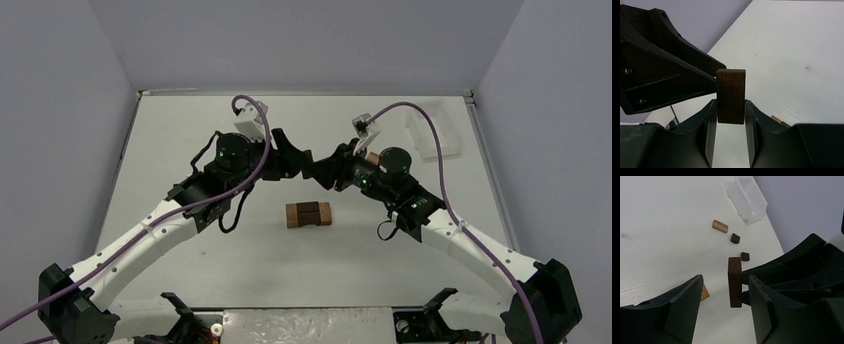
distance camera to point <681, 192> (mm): 462
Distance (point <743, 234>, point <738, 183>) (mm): 198
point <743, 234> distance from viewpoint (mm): 571
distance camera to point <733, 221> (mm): 561
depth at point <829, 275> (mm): 137
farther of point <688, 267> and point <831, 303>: point <688, 267>
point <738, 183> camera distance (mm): 527
